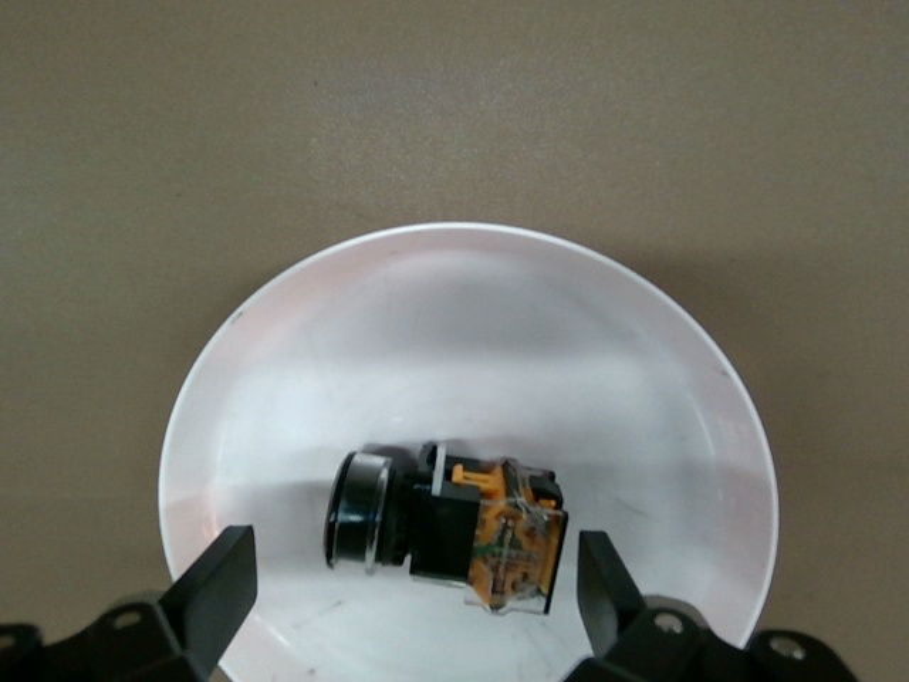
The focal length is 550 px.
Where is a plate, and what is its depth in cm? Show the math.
Pixel: (487, 340)
Edge pixels: (164, 452), (769, 452)
Size in the image = 769 - 164 = 605 px
Physical size ~ 17.6 cm
Distance = focal length * physical size / size in the image = 550 * 17.6 / 605 = 16.0 cm
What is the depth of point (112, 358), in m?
0.183
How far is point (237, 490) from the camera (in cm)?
18.3
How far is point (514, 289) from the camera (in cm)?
16.2
